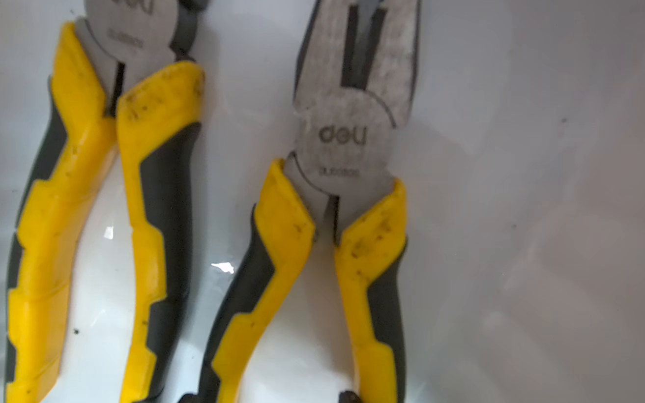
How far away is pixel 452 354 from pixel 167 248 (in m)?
0.086

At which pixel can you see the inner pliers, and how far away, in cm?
(349, 138), 7.1 cm

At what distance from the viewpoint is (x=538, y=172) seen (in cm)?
8.8

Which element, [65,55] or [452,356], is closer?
[65,55]

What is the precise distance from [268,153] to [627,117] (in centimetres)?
7.9

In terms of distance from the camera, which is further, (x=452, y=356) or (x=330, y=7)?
(x=452, y=356)

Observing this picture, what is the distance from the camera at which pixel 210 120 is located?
8.5cm

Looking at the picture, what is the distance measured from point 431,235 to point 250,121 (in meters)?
0.055

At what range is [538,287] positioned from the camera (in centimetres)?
9.3

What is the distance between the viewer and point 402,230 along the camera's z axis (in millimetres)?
74

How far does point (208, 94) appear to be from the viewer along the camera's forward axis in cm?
8.3

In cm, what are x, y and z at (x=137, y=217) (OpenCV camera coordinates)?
(-4.4, 0.3, 7.3)

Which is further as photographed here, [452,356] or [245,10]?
[452,356]

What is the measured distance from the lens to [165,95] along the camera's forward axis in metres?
0.067

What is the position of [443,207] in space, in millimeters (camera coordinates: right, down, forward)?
(30, 2, 91)

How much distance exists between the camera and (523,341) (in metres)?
0.094

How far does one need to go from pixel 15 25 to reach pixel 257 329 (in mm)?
93

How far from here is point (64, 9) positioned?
0.076 metres
